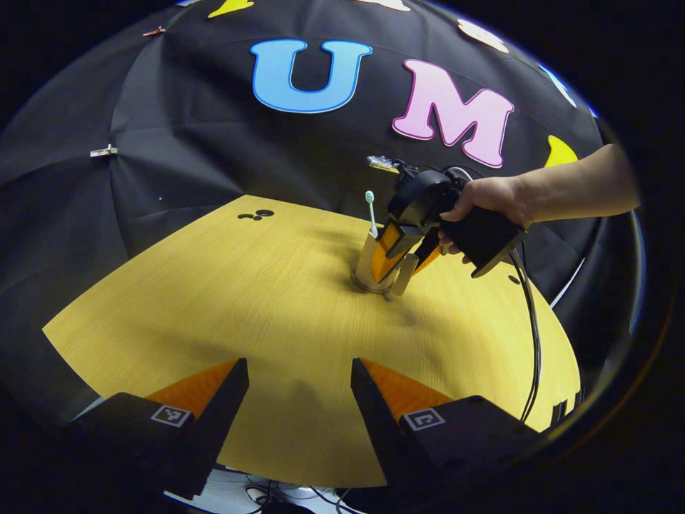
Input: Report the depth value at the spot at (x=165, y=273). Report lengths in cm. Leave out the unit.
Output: 30.0
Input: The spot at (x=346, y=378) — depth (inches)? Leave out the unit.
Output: 9.2
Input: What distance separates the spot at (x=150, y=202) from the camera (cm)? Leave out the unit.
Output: 50.9
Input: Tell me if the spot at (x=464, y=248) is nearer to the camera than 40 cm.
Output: yes
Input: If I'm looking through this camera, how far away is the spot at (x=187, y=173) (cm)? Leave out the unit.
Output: 54.4
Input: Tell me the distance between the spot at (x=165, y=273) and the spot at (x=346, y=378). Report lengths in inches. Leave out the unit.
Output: 13.3
